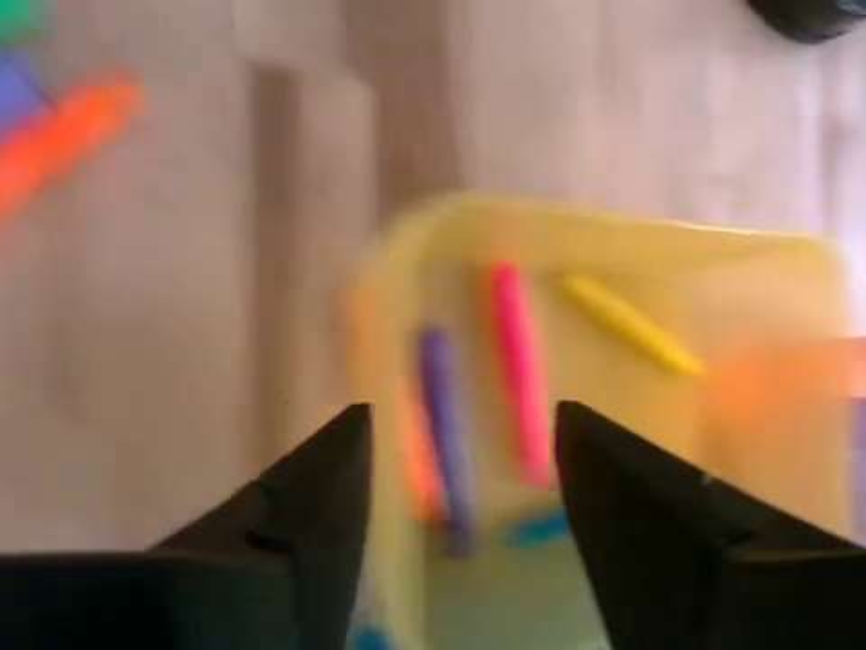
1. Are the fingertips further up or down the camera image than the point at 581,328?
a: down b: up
a
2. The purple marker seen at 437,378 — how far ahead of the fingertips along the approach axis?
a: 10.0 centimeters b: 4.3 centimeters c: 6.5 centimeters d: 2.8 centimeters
a
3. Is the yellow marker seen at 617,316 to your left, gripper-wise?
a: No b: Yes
a
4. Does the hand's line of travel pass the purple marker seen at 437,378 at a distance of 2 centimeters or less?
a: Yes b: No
b
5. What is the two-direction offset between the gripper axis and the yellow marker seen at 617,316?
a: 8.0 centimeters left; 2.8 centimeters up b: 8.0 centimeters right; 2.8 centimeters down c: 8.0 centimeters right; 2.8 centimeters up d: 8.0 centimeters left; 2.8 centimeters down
b
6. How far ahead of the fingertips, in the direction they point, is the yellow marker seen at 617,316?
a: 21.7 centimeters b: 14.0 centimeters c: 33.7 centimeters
b
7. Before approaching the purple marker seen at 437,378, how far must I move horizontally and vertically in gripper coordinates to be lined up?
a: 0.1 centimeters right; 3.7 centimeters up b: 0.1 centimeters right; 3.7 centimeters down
b
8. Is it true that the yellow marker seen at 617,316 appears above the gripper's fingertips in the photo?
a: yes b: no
a
